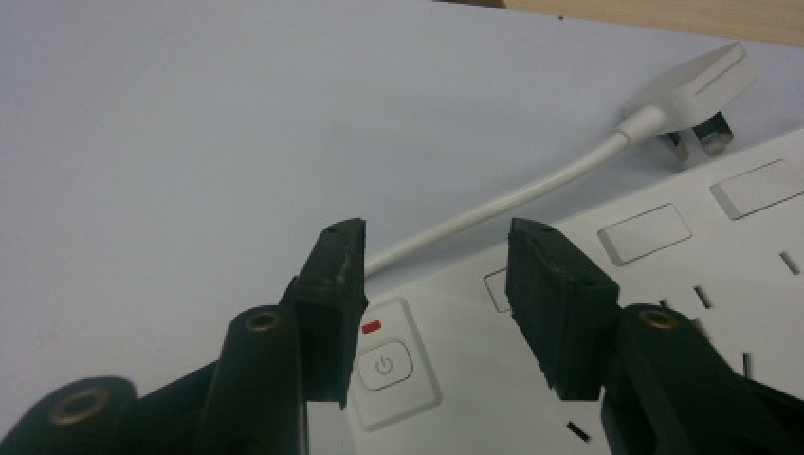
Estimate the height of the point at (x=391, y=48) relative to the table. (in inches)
Its height is 0.0 in.
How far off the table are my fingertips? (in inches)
The drop is 2.5 in.
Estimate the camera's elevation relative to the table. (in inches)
The camera is at 6.8 in.
